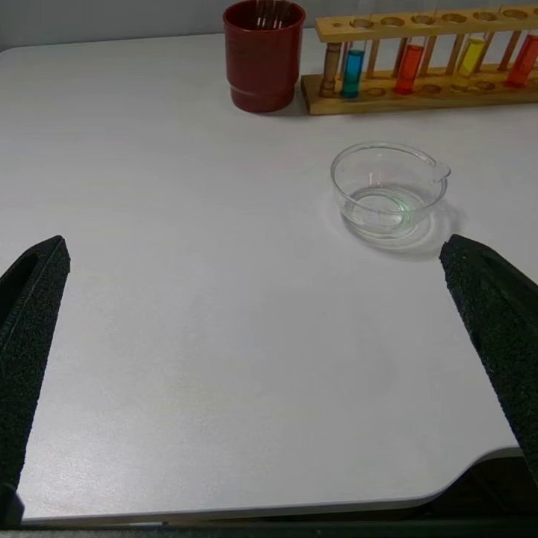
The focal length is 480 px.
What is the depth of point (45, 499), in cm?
26.7
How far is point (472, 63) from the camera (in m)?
0.50
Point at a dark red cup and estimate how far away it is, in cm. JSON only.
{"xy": [263, 51], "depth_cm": 46.3}
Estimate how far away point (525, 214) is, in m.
0.39
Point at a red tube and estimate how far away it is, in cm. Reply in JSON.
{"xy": [412, 51], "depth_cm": 47.0}
